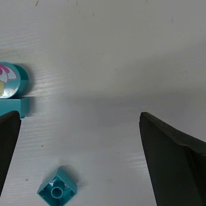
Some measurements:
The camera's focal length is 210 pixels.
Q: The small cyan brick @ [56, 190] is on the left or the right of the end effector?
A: left
